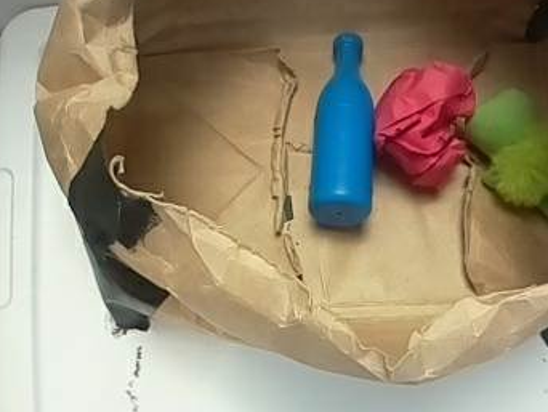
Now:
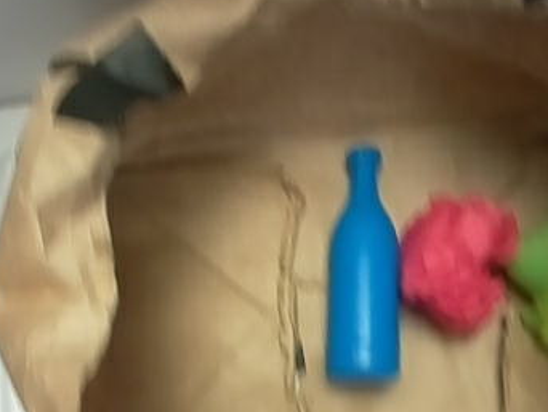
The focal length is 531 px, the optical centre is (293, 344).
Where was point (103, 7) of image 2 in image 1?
out of view
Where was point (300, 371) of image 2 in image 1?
[288, 216]
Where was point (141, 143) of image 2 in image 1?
[162, 29]
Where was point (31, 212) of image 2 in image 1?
[76, 13]
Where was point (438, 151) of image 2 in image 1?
[412, 43]
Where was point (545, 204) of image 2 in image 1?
[504, 87]
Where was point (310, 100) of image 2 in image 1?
out of view
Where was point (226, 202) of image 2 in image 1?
[231, 81]
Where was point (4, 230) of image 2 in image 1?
[54, 32]
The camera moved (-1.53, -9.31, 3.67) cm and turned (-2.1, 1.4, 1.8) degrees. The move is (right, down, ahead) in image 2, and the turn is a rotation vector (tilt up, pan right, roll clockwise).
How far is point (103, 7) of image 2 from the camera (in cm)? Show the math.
In image 1: out of view, so can't triangulate
Estimated depth ≈ 21.1 cm
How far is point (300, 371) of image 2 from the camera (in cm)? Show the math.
In image 1: (288, 216)
Lens distortion: small
Corrected for the turn = (288, 216) rotated by (2.1, -1.4, -1.8) degrees = (271, 196)
Shift in y = 196 - 371 = -175 px
Pixels from centre = 196 - 344 = -148 px
Depth = (focal length * move down - pixels from centre * move ahead) / shift = (531 * (-9.31) - (-148) * 3.67) / (-175) = (-4943.61 - (-543.16)) / (-175) = -4400.45 / (-175) = 25.1 cm
